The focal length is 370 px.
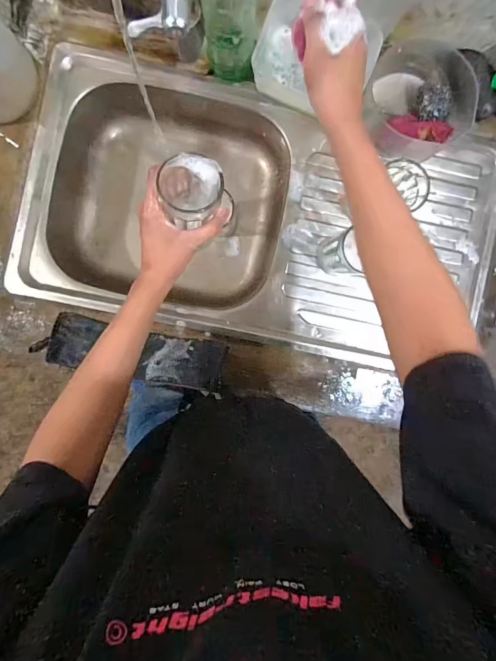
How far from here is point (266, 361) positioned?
60.6 centimetres

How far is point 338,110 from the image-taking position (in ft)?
1.08

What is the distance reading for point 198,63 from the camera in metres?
0.53

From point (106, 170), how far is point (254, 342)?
0.43 metres

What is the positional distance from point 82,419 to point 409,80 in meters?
0.65

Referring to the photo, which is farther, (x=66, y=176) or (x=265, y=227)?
(x=265, y=227)

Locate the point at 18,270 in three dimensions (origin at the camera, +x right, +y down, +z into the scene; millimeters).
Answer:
(-358, -100, 568)

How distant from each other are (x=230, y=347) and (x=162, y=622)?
1.268 ft

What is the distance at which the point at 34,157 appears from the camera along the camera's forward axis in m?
0.54

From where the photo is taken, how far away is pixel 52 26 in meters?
0.52

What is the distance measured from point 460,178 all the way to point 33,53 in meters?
0.71

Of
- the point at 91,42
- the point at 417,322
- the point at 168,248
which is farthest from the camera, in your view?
the point at 91,42

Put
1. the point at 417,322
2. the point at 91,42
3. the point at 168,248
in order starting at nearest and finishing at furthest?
the point at 417,322
the point at 168,248
the point at 91,42

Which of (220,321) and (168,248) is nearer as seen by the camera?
(168,248)

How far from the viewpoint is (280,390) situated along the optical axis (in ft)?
2.02

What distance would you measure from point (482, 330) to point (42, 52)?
836mm

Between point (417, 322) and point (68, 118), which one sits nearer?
point (417, 322)

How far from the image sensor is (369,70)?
478 mm

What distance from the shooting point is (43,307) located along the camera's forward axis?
1.920 feet

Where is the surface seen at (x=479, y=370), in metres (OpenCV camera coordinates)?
(0.178, 0.027, 0.294)

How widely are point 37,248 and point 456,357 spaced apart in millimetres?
584

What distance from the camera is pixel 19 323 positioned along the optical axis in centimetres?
58.4

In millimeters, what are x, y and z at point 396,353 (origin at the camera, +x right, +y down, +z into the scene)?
(134, 16, 346)
